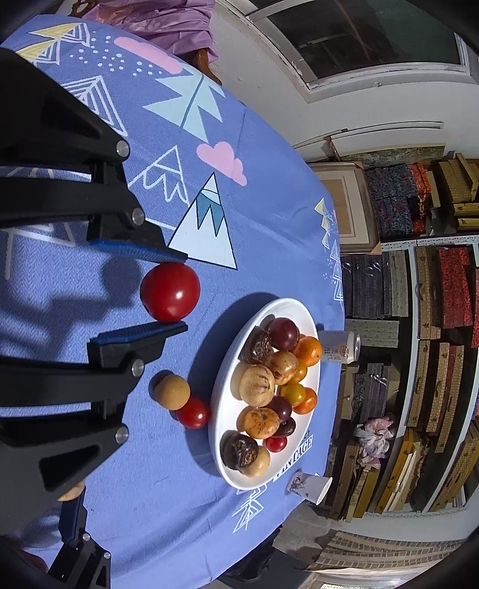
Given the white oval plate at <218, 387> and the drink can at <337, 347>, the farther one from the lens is the drink can.
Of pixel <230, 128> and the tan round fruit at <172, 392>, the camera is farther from pixel <230, 128>.
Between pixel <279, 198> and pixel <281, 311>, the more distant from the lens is pixel <279, 198>.
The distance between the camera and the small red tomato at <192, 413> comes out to 16.7 cm.
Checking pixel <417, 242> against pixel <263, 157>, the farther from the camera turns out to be pixel <417, 242>.
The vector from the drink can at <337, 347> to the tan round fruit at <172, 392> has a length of 33.3 cm.
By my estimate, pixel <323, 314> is 47.2 cm from the camera.
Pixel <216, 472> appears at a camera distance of 20.7 cm.
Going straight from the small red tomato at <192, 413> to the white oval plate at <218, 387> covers 3.2 cm.
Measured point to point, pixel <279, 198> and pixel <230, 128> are 14.1 cm apart.
